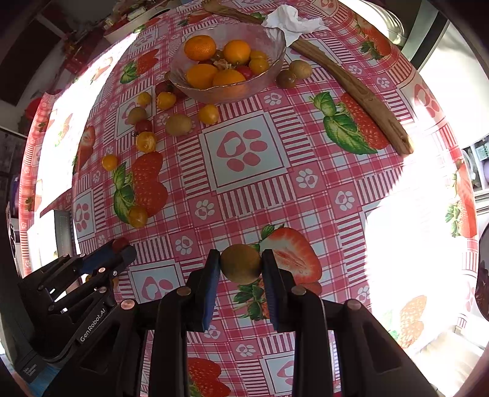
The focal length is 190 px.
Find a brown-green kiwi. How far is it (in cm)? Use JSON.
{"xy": [241, 263], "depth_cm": 10.5}
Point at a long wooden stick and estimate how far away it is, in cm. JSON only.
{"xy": [351, 89], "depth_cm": 15.1}
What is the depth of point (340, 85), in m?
0.160
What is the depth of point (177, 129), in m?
0.170
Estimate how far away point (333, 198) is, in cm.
15.3
